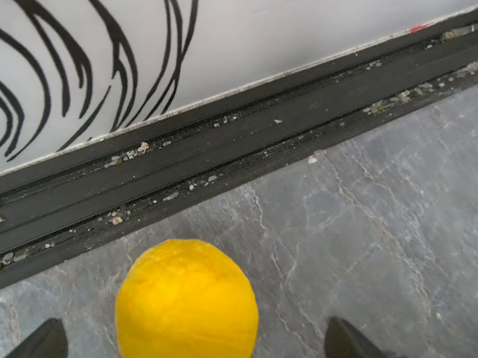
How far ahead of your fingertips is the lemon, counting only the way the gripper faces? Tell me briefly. Approximately 0.7 cm.
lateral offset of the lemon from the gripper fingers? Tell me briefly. Estimate: 0.3 cm to the left.
